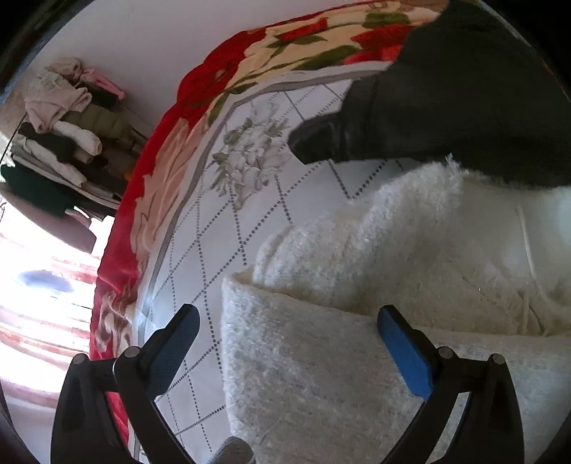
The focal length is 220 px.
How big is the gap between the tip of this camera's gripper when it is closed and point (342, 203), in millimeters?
91

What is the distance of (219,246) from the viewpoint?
224mm

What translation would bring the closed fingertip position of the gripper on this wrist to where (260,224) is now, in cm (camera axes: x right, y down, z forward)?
(-2.5, -5.0, 7.6)

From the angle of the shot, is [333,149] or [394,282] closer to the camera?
[394,282]

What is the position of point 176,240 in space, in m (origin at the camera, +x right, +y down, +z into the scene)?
(-0.150, 0.000, 0.268)

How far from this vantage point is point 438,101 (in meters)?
0.099

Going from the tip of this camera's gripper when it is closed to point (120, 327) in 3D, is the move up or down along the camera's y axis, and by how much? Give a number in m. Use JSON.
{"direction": "down", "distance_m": 0.123}

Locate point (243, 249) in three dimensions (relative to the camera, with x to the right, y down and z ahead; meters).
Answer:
(-0.042, 0.008, 0.207)

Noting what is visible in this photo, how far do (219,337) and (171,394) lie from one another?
128 mm

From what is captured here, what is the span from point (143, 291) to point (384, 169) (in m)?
0.346

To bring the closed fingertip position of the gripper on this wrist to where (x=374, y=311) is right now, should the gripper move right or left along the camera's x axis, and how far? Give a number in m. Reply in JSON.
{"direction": "right", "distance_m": 0.052}

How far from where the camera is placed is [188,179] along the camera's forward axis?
12.26 inches

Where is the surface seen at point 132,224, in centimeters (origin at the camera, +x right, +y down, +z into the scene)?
(-31.7, -3.3, 36.8)

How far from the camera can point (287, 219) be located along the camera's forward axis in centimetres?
19.4

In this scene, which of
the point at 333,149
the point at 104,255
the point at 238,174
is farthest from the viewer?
the point at 104,255

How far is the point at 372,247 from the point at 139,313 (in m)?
0.331

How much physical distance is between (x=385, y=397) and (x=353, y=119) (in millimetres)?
169

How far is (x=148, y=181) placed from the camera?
1.279 ft

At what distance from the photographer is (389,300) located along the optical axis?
0.117m

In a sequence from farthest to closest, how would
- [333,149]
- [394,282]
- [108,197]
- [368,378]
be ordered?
1. [108,197]
2. [333,149]
3. [394,282]
4. [368,378]

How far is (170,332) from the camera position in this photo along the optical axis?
7.5 centimetres

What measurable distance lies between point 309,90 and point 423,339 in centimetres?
30.6

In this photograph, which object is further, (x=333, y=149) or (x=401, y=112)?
(x=333, y=149)

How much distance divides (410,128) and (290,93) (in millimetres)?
227

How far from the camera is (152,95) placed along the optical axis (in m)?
0.917

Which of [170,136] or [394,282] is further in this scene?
[170,136]

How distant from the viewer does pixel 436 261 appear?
112 millimetres
